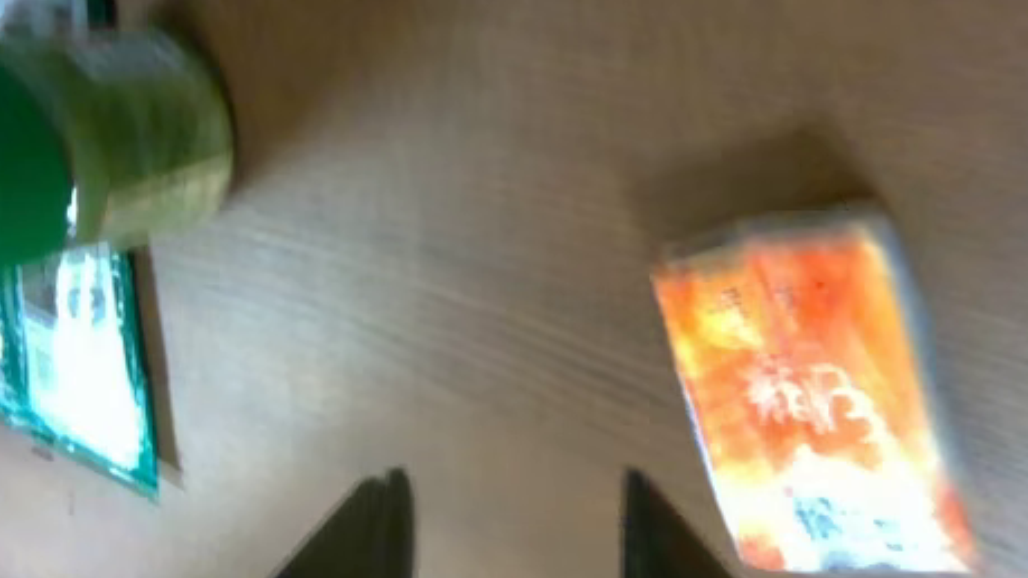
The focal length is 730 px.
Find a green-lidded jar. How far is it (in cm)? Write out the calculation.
Pixel: (30, 146)
Edges: (28, 41), (33, 261)
Size in the image = √((33 − 28)² + (261 − 41)²) = 220 px
Actual size ≈ 5.8 cm
Distance = focal length × actual size / size in the image = 730 × 5.8 / 220 = 19.2 cm
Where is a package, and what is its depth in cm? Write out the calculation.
Pixel: (787, 299)
Edges: (697, 433), (933, 379)
Size in the image = √((933 − 697)² + (433 − 379)²) = 242 px
Actual size ≈ 4.9 cm
Distance = focal length × actual size / size in the image = 730 × 4.9 / 242 = 14.8 cm
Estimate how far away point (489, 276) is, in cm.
21.0
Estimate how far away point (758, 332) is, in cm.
15.1
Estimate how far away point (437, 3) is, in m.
0.191
